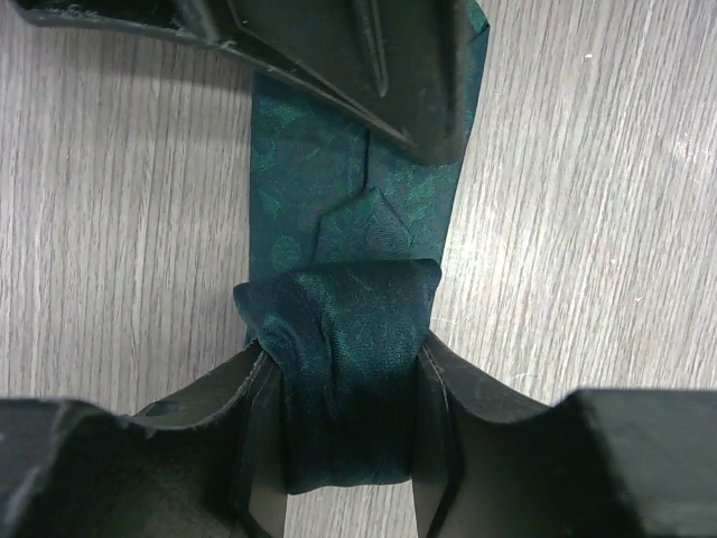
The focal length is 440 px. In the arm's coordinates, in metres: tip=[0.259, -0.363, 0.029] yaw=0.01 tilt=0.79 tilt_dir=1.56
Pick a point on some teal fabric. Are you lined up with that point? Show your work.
Teal fabric: pixel (337, 299)
Spot straight below the gripper: (349, 325)
Gap right in the picture ≈ -0.004 m
Gap up in the picture ≈ 0.013 m
Picture right, in the arm's axes = (cos(yaw), sin(yaw)) = (cos(0.01), sin(0.01)) = (1.000, 0.010)
Picture up, in the arm's axes = (-sin(yaw), cos(yaw)) = (-0.010, 1.000)
Move = gap right * picture right + gap up * picture up = -0.004 * (1.000, 0.010) + 0.013 * (-0.010, 1.000) = (-0.004, 0.013) m
New position = tip + move = (0.259, -0.363) + (-0.004, 0.013) = (0.255, -0.350) m
Length of the move = sqrt((-0.004)^2 + 0.013^2) = 0.014 m
Lined up (within 0.02 m)? 0.014 < 0.02, so yes
